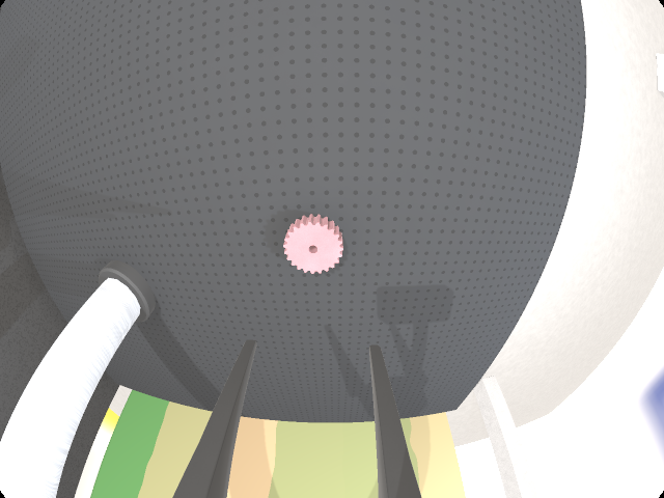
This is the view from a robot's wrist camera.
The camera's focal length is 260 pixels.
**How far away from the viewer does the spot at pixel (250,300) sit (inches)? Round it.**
Looks like 10 inches.

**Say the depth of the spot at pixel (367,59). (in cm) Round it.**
15 centimeters or so.

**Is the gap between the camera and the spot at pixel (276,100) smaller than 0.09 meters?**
No

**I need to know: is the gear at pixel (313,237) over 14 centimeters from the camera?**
Yes

